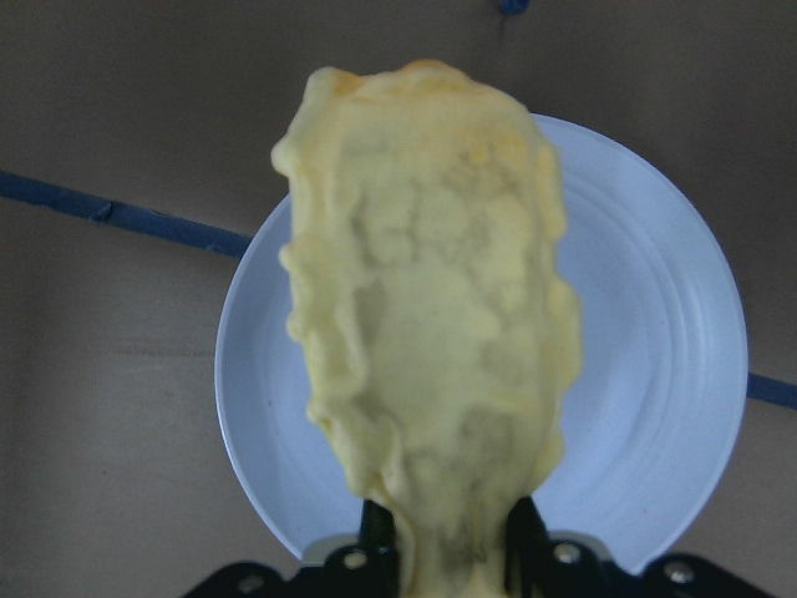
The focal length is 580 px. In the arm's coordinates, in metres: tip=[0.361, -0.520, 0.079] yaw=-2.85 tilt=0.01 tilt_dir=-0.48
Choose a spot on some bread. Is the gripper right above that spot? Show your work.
Bread: at (430, 338)
Spot straight below the gripper: (443, 507)
Gap right in the image ~ -0.004 m
Gap up in the image ~ 0.053 m
Image right, in the arm's axes = (cos(yaw), sin(yaw)) = (cos(-2.85), sin(-2.85)) = (-0.958, -0.287)
Image up, in the arm's axes = (-sin(yaw), cos(yaw)) = (0.287, -0.958)
Move = gap right * image right + gap up * image up = -0.004 * (-0.958, -0.287) + 0.053 * (0.287, -0.958) = (0.019, -0.050) m
New position = tip + move = (0.361, -0.520) + (0.019, -0.050) = (0.380, -0.570) m
Distance to move = sqrt(0.019**2 + (-0.050)**2) = 0.053 m
Lined up (within 0.02 m)? 0.053 >= 0.02, so no
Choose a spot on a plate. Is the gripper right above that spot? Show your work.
Plate: at (660, 361)
Spot straight below the gripper: (443, 507)
Gap right in the image ~ 0.094 m
Gap up in the image ~ 0.022 m
Image right, in the arm's axes = (cos(yaw), sin(yaw)) = (cos(-2.85), sin(-2.85)) = (-0.958, -0.287)
Image up, in the arm's axes = (-sin(yaw), cos(yaw)) = (0.287, -0.958)
Move = gap right * image right + gap up * image up = 0.094 * (-0.958, -0.287) + 0.022 * (0.287, -0.958) = (-0.084, -0.048) m
New position = tip + move = (0.361, -0.520) + (-0.084, -0.048) = (0.277, -0.568) m
Distance to move = sqrt((-0.084)**2 + (-0.048)**2) = 0.097 m
Lined up (within 0.02 m)? 0.097 >= 0.02, so no
